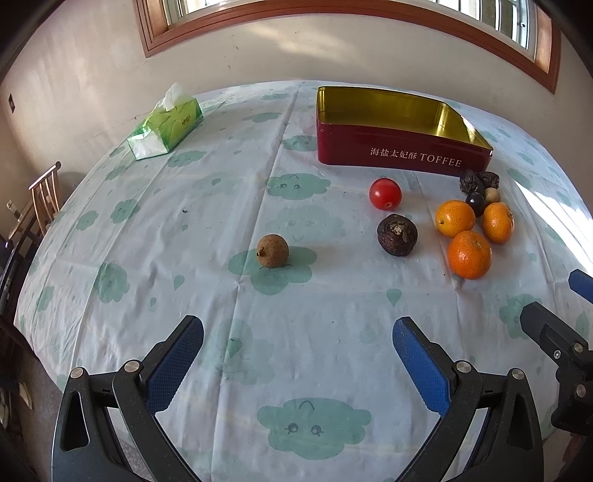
For a 0.04 m opening, is the small brown fruit near x=272, y=248 narrow enough? (Y/N)
Y
How far is the small brown fruit near x=272, y=248 to the green tissue pack near x=174, y=118?
0.335 m
Which one is farther, camera-wise: the green tissue pack or the small brown fruit near x=272, y=248?
the green tissue pack
